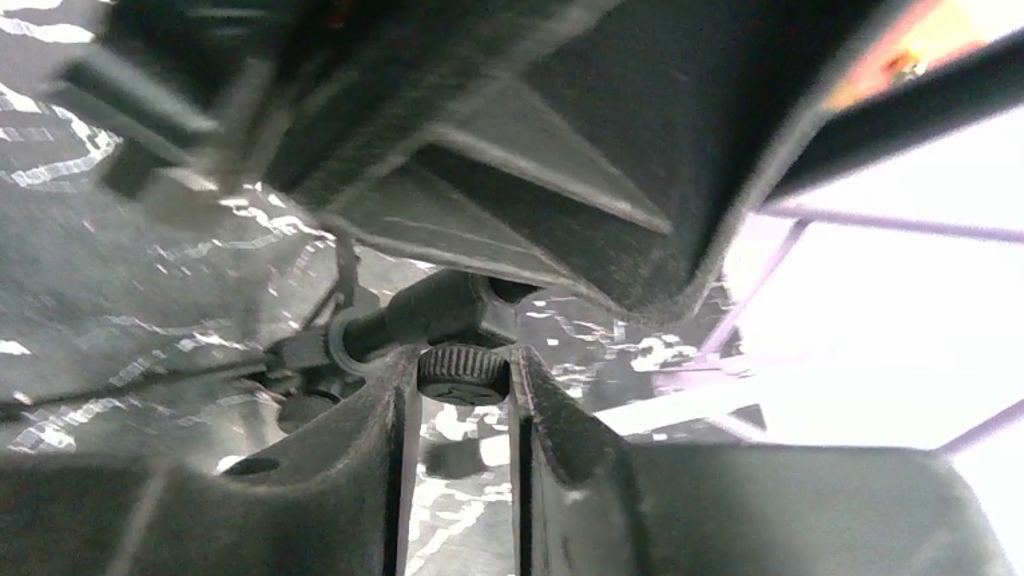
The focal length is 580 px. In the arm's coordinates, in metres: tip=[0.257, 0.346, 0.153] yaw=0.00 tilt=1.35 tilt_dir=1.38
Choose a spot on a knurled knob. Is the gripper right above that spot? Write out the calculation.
Knurled knob: at (463, 368)
Going straight down, the gripper lands at: (465, 357)
Offset right in the image: about -0.013 m
Offset up in the image: about -0.009 m
Image right, in the arm's axes = (cos(yaw), sin(yaw)) = (cos(0.00), sin(0.00)) = (1.000, 0.000)
Image up, in the arm's axes = (-sin(yaw), cos(yaw)) = (0.000, 1.000)
Move = offset right * image right + offset up * image up = -0.013 * (1.000, 0.000) + (-0.009) * (0.000, 1.000) = (-0.013, -0.009) m
Goal = tip + move = (0.257, 0.346) + (-0.013, -0.009) = (0.244, 0.337) m
Length of the move = sqrt((-0.013)^2 + (-0.009)^2) = 0.016 m
Lined up (within 0.02 m)? 0.016 < 0.02, so yes
